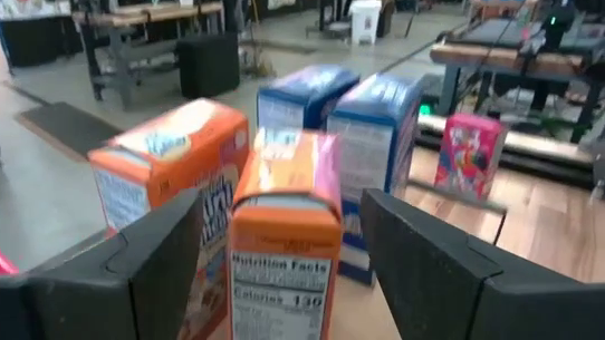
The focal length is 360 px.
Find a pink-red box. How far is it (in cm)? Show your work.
Position in the image: (476, 134)
Edges: (460, 192), (479, 116)
Span in pixels = √((479 − 460)² + (192 − 116)²) = 78 px
Actual span ≈ 12.3 cm
Distance = focal length × actual span / span in pixels = 360 × 12.3 / 78 = 56.8 cm
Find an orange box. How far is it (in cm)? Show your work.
Position in the image: (287, 215)
Edges: (229, 233), (342, 235)
Span in pixels = √((342 − 229)² + (235 − 233)²) = 113 px
Actual span ≈ 3.7 cm
Distance = focal length × actual span / span in pixels = 360 × 3.7 / 113 = 11.8 cm
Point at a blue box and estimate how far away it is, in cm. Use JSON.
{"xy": [374, 116], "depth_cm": 19.4}
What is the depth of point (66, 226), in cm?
192.6
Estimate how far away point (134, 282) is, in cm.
6.0
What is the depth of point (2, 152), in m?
2.757
